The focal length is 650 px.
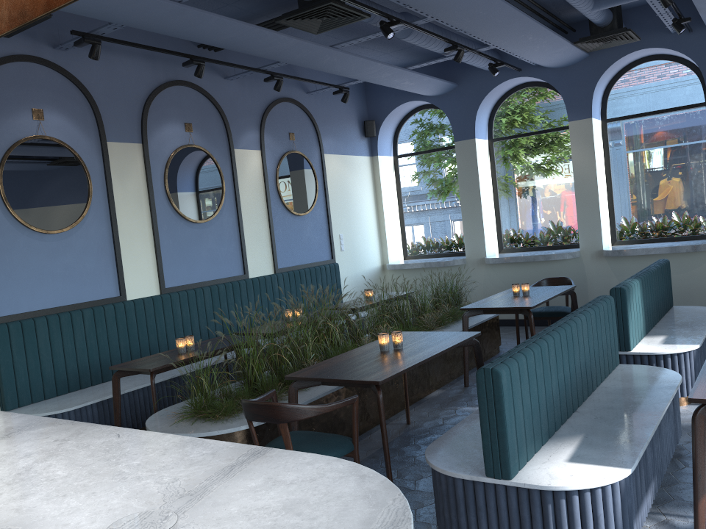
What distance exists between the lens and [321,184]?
9.02m

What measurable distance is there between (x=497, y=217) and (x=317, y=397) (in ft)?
19.1

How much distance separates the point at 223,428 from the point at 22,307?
98.6 inches

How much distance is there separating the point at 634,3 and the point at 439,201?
149 inches

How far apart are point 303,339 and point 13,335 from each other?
2.35 metres

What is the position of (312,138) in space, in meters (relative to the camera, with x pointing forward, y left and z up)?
(8.89, 0.56, 1.72)

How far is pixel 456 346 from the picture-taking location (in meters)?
4.46

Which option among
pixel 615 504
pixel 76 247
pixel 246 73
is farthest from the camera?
pixel 246 73

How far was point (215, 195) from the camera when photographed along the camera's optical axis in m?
7.32

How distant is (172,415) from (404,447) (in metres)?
1.66

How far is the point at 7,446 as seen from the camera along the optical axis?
188 centimetres

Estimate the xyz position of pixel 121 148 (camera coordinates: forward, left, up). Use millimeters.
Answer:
(6328, 2251, 1135)

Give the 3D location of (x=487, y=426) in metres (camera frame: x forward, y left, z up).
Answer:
(2.88, -0.59, -0.72)

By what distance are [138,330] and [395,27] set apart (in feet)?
12.3

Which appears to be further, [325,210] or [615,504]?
[325,210]

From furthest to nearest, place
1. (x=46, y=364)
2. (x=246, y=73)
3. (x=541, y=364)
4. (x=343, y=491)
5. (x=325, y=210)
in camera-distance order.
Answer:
(x=325, y=210) > (x=246, y=73) > (x=46, y=364) > (x=541, y=364) > (x=343, y=491)

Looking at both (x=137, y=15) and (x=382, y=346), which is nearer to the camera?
(x=382, y=346)

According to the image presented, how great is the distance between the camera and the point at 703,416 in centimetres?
277

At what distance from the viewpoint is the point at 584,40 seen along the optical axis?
7390 millimetres

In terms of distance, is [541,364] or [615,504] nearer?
[615,504]

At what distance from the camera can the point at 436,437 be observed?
191 inches

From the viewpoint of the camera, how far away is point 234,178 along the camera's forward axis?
756 cm

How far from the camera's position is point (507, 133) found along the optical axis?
30.9 feet
